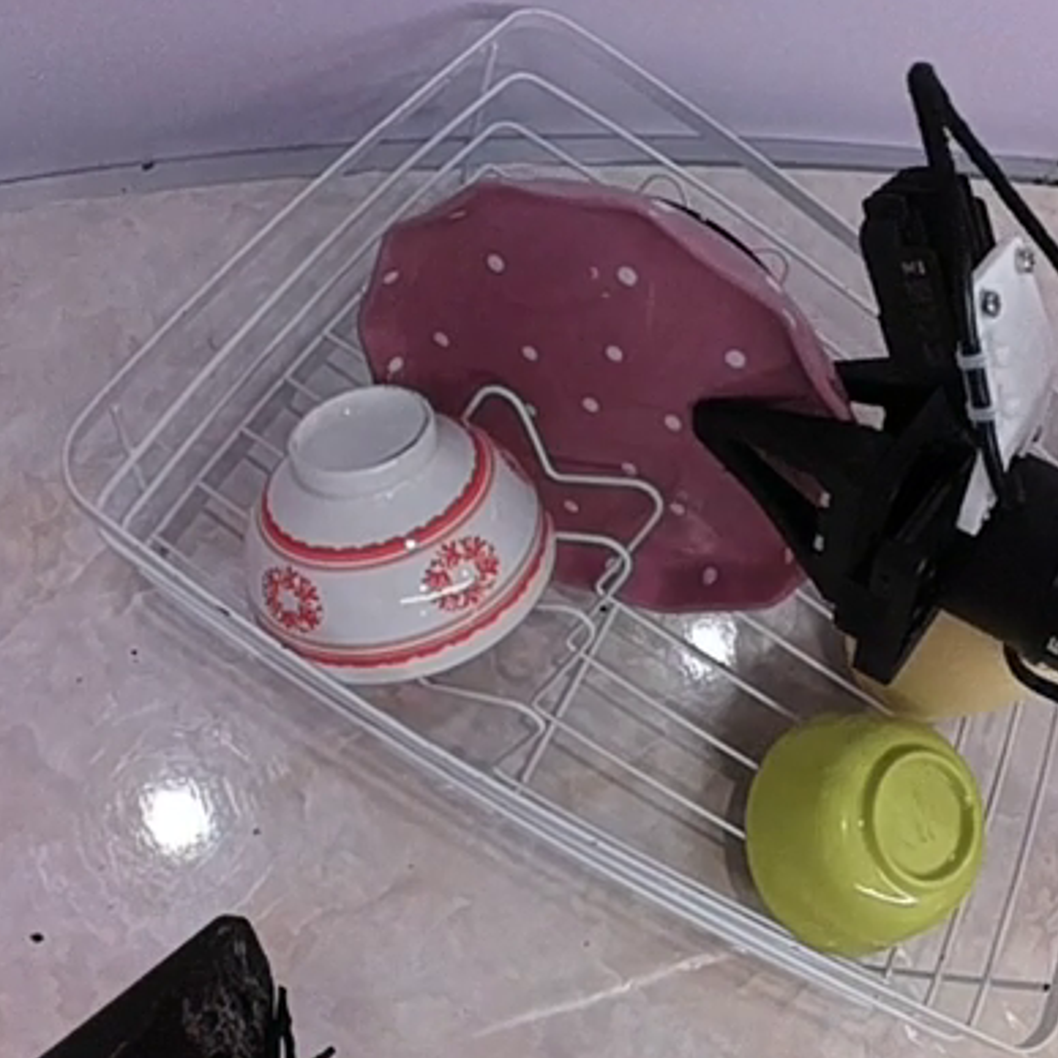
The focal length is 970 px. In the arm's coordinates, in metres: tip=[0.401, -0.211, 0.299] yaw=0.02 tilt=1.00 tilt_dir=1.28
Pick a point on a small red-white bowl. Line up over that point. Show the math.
Small red-white bowl: at (402, 549)
Spot straight below the gripper: (352, 947)
Error right in the picture ≈ -0.008 m (as if seen from straight overhead; perspective puts the point's pixel right of the landing spot)
Error up in the picture ≈ 0.118 m
Picture right, in the arm's axes = (cos(yaw), sin(yaw)) = (cos(0.02), sin(0.02)) = (1.000, 0.020)
Picture up, in the arm's axes = (-sin(yaw), cos(yaw)) = (-0.020, 1.000)
Move = error right · picture right + error up · picture up = -0.008 · (1.000, 0.020) + 0.118 · (-0.020, 1.000) = (-0.010, 0.118) m
Goal = tip + move = (0.401, -0.211) + (-0.010, 0.118) = (0.391, -0.093) m
Distance to move = √((-0.010)² + 0.118²) = 0.118 m
Lined up to begin with (within 0.02 m)? 0.118 ≥ 0.02, so no
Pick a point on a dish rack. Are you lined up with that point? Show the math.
Dish rack: at (614, 726)
Spot straight below the gripper: (352, 947)
Error right in the picture ≈ 0.107 m
Error up in the picture ≈ 0.100 m
Picture right, in the arm's axes = (cos(yaw), sin(yaw)) = (cos(0.02), sin(0.02)) = (1.000, 0.020)
Picture up, in the arm's axes = (-sin(yaw), cos(yaw)) = (-0.020, 1.000)
Move = error right · picture right + error up · picture up = 0.107 · (1.000, 0.020) + 0.100 · (-0.020, 1.000) = (0.105, 0.102) m
Goal = tip + move = (0.401, -0.211) + (0.105, 0.102) = (0.506, -0.109) m
Distance to move = √(0.105² + 0.102²) = 0.146 m
Lined up (within 0.02 m)? 0.146 ≥ 0.02, so no
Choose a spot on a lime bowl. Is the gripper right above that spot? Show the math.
Lime bowl: at (863, 813)
Spot straight below the gripper: (352, 947)
Error right in the picture ≈ 0.183 m
Error up in the picture ≈ 0.053 m
Picture right, in the arm's axes = (cos(yaw), sin(yaw)) = (cos(0.02), sin(0.02)) = (1.000, 0.020)
Picture up, in the arm's axes = (-sin(yaw), cos(yaw)) = (-0.020, 1.000)
Move = error right · picture right + error up · picture up = 0.183 · (1.000, 0.020) + 0.053 · (-0.020, 1.000) = (0.182, 0.057) m
Goal = tip + move = (0.401, -0.211) + (0.182, 0.057) = (0.583, -0.154) m
Distance to move = √(0.182² + 0.057²) = 0.191 m
Lined up (within 0.02 m)? 0.191 ≥ 0.02, so no
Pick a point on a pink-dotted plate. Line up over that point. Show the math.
Pink-dotted plate: at (595, 301)
Spot straight below the gripper: (352, 947)
Error right in the picture ≈ 0.042 m
Error up in the picture ≈ 0.205 m
Picture right, in the arm's axes = (cos(yaw), sin(yaw)) = (cos(0.02), sin(0.02)) = (1.000, 0.020)
Picture up, in the arm's axes = (-sin(yaw), cos(yaw)) = (-0.020, 1.000)
Move = error right · picture right + error up · picture up = 0.042 · (1.000, 0.020) + 0.205 · (-0.020, 1.000) = (0.038, 0.206) m
Goal = tip + move = (0.401, -0.211) + (0.038, 0.206) = (0.439, -0.005) m
Distance to move = √(0.038² + 0.206²) = 0.209 m
Lined up to begin with (within 0.02 m)? 0.209 ≥ 0.02, so no
